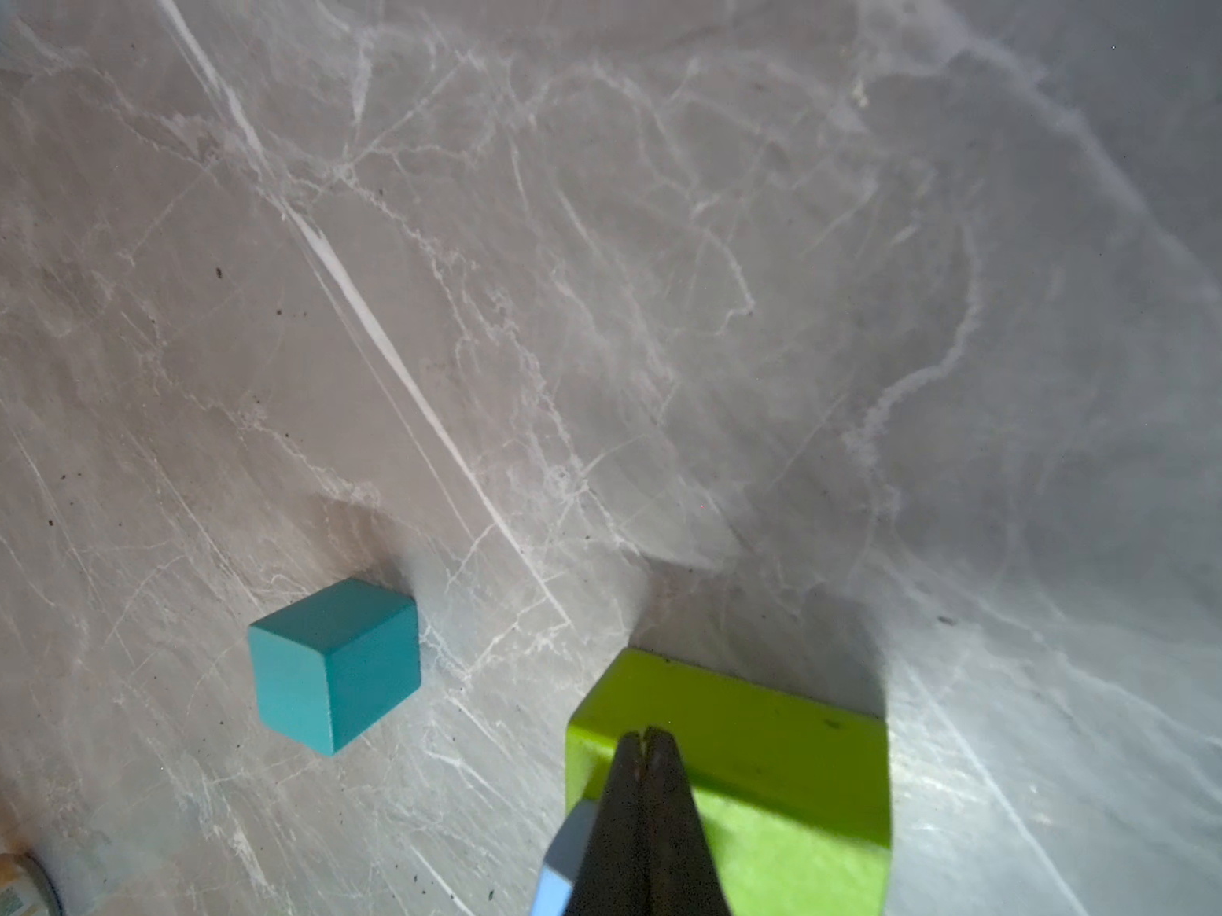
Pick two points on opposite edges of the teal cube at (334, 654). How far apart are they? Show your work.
True size ≈ 3.9 cm
Edges: (308, 597), (368, 727)
Size in the image = √((368 − 308)² + (727 − 597)²) = 143 px
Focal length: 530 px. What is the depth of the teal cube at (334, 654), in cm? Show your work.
Distance = focal length × true size / size in the image = 530 × 3.9 / 143 = 14.5 cm
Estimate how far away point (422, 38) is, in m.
0.123
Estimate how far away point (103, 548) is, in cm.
23.0
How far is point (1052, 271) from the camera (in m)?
0.087
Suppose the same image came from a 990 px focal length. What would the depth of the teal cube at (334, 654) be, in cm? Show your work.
Distance = focal length × true size / size in the image = 990 × 3.9 / 143 = 27.0 cm
